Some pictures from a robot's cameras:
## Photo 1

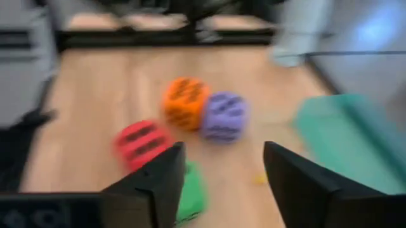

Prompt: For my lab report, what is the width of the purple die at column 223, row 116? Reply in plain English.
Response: The span of the purple die at column 223, row 116 from edge to edge is 3.2 inches.

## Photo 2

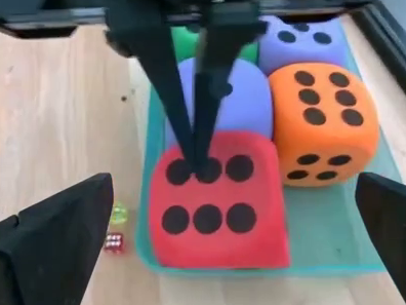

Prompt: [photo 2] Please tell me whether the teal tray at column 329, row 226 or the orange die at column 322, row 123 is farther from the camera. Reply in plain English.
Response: Of the teal tray at column 329, row 226 and the orange die at column 322, row 123, the more distant from the viewpoint is the teal tray.

